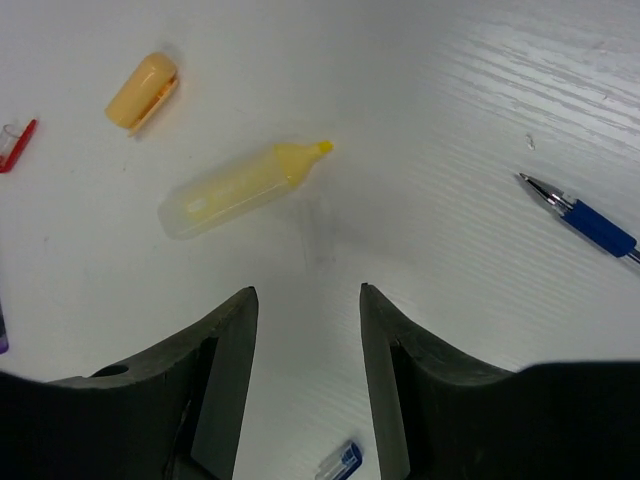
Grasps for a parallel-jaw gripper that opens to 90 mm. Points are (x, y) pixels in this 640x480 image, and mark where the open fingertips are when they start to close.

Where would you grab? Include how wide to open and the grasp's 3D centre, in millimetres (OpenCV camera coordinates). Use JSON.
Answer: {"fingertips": [[125, 73], [175, 125]], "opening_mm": 40, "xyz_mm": [-91, -76, 209]}

